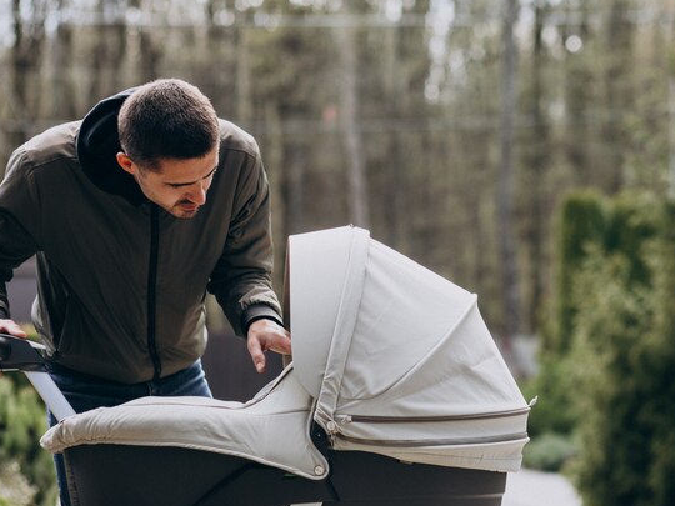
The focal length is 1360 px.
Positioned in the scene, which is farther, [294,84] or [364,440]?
[294,84]

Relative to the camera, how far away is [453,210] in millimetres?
33173

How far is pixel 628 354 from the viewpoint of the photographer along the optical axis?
8248 millimetres

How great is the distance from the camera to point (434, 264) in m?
32.8

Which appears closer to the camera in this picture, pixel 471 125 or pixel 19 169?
pixel 19 169

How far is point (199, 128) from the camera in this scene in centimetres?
271

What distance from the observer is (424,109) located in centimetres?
3176

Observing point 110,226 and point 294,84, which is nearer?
point 110,226

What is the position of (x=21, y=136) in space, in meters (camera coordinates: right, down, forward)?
(-5.33, -1.96, 23.05)

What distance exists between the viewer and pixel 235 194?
316cm

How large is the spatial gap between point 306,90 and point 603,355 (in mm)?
22386

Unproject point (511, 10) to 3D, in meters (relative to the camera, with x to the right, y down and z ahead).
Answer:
(2.87, -4.00, 22.44)

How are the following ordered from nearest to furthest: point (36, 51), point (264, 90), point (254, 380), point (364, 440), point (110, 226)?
point (364, 440) < point (110, 226) < point (254, 380) < point (36, 51) < point (264, 90)

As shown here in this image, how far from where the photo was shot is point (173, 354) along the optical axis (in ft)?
10.6

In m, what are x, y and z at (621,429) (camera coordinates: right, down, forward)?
(1.71, 1.06, 8.18)

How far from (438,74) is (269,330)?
2852 cm

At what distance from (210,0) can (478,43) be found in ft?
21.0

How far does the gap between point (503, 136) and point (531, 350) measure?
4718mm

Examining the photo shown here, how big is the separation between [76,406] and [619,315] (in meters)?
5.67

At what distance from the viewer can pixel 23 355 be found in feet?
9.23

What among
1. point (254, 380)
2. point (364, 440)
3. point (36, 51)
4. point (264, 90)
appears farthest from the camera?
point (264, 90)

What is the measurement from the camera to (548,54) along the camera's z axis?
29714 mm

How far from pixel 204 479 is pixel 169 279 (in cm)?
63
